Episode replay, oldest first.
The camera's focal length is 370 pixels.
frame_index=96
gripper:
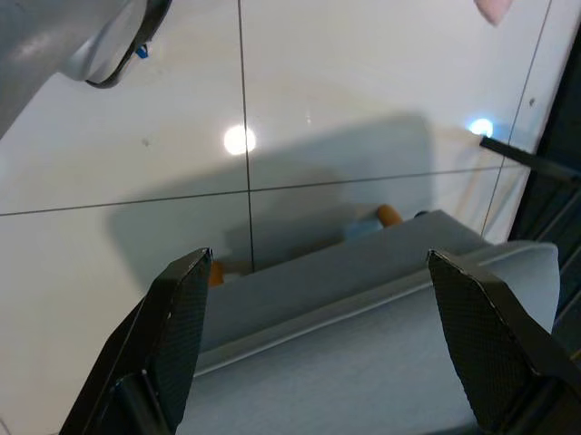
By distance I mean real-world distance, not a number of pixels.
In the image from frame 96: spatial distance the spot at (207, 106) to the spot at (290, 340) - 42.6 cm.
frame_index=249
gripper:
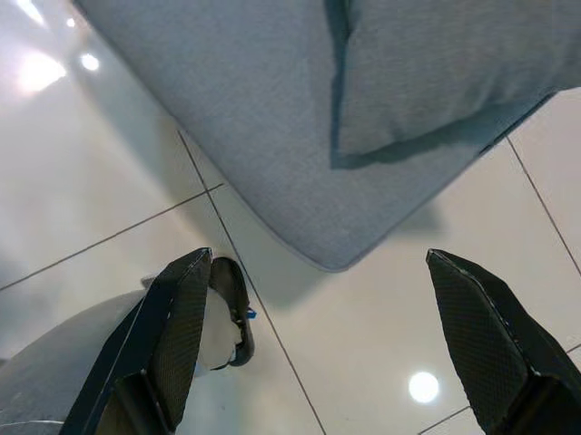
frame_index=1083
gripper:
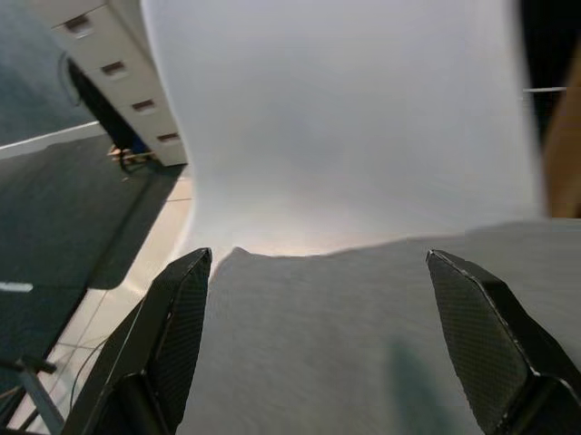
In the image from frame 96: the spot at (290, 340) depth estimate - 44.2 cm.
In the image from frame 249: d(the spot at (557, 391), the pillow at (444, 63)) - 23.3 cm.
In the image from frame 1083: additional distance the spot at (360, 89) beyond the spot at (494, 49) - 5.2 cm.
